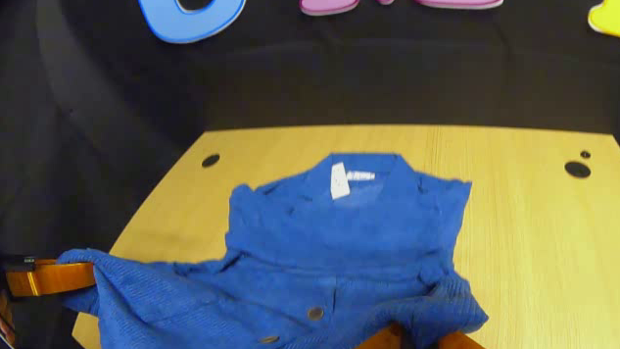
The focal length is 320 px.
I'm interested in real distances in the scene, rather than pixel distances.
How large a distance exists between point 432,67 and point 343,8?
0.209m

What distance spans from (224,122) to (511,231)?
2.473ft

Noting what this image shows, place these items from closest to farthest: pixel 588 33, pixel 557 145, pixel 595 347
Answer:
pixel 595 347
pixel 588 33
pixel 557 145

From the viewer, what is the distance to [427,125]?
0.661m

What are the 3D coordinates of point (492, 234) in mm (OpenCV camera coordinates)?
(264, 101, 396)

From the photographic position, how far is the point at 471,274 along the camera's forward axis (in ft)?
1.171

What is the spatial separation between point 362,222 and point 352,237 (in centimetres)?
3.7

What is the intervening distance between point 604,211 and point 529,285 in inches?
9.09

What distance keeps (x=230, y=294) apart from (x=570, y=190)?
607mm

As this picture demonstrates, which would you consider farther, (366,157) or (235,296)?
(366,157)

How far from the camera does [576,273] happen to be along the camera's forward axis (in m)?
0.291

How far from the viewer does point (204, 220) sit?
2.045ft

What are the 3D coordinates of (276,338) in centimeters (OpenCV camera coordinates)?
(-5.9, 23.7, 36.2)

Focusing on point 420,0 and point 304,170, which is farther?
point 304,170

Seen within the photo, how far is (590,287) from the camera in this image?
264 millimetres

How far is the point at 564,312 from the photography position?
25.7cm

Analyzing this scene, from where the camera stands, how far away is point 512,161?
1.650 feet

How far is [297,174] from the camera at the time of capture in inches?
25.17

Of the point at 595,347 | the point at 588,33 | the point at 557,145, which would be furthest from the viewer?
the point at 557,145

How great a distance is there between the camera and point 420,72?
54.2 centimetres

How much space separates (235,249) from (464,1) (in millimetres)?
593

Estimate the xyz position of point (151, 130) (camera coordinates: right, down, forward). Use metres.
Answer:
(-0.540, -0.165, 0.942)

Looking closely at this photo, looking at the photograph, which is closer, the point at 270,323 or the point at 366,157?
the point at 270,323
